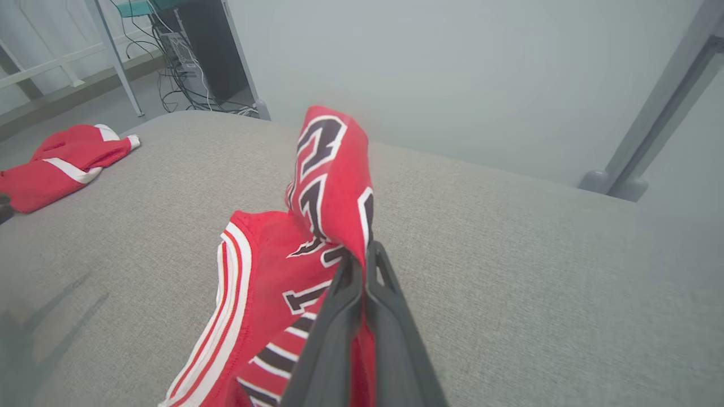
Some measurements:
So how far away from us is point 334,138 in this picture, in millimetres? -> ~114 mm
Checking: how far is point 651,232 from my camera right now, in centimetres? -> ~28.8 cm
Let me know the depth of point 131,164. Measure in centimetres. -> ~44.2 cm
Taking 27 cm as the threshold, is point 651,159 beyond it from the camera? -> Yes
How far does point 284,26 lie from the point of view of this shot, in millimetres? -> ~697 mm
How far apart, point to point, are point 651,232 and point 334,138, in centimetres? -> ~36.9 cm
